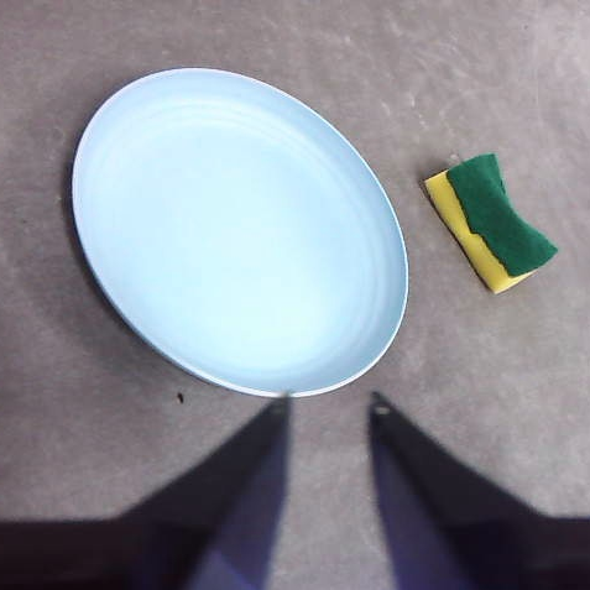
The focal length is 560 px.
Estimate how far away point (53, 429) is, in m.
0.24
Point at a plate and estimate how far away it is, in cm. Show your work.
Position in the image: (235, 228)
Opposite edges: (98, 110), (380, 357)
Apparent span = √((380 - 98)² + (357 - 110)²) = 375 px
Physical span ≈ 20.1 cm
Distance = focal length × physical span / apparent span = 560 × 20.1 / 375 = 30.0 cm
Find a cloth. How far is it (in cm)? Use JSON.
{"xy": [492, 222], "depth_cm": 43.5}
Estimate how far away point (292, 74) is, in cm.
42.0
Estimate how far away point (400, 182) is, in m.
0.44
